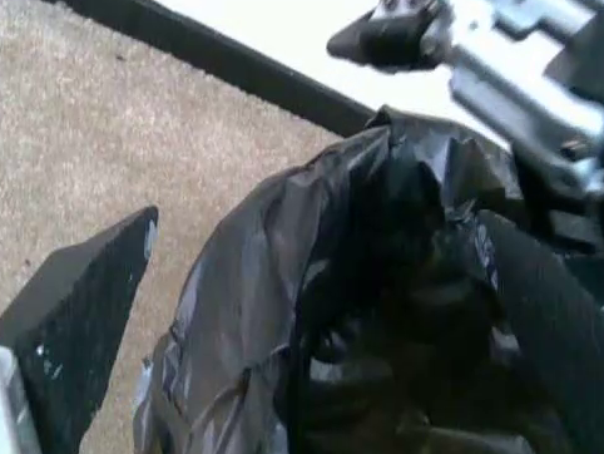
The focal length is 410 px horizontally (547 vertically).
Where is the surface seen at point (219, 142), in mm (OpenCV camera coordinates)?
(-105, -81, 511)

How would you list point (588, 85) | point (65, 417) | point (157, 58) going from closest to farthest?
1. point (65, 417)
2. point (588, 85)
3. point (157, 58)

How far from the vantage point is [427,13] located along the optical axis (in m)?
0.14

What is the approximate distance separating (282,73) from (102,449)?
1.274ft

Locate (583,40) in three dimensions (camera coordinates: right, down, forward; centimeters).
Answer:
(7.2, -3.6, 10.7)

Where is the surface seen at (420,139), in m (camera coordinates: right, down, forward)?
(0.064, -0.036, 0.224)

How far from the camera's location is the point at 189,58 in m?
0.52

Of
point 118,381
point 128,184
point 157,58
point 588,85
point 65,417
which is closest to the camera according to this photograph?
point 65,417

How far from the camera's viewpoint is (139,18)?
48.0cm

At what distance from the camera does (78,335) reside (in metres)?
0.09

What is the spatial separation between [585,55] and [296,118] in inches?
19.49

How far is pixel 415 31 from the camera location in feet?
0.47

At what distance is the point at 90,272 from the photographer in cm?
9.1

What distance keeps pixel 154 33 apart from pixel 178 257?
0.727 feet

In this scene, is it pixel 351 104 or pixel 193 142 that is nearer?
pixel 193 142

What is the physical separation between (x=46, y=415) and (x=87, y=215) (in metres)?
0.37

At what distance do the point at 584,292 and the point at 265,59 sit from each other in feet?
1.59

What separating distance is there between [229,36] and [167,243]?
0.21 m

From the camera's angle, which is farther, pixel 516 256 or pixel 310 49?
pixel 310 49

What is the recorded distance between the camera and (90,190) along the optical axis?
410 millimetres

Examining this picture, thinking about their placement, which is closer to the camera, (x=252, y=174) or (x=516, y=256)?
(x=516, y=256)

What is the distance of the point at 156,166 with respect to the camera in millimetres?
456

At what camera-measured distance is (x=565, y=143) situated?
0.11 metres
